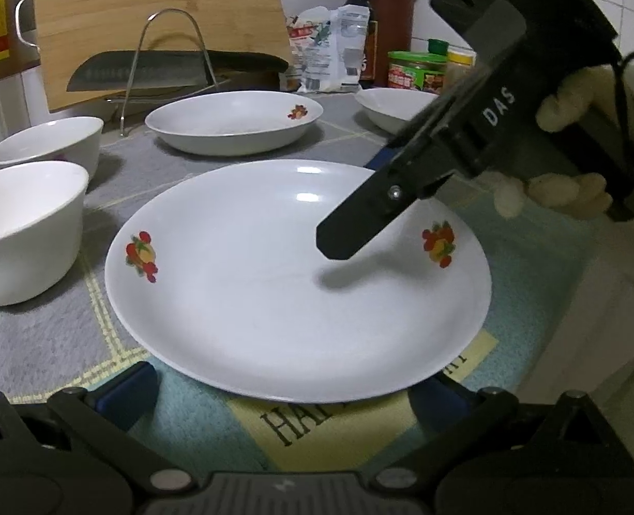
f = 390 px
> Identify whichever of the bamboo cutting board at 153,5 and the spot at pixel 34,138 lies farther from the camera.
I think the bamboo cutting board at 153,5.
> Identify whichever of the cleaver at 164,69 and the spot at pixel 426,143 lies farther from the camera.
I think the cleaver at 164,69.
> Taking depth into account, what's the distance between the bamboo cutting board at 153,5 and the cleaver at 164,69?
I'd say 9.5 centimeters.
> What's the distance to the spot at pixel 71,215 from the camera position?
Estimated at 16.7 centimeters.
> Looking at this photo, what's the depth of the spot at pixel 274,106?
Looks like 42.4 centimeters.
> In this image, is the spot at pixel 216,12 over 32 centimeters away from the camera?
yes
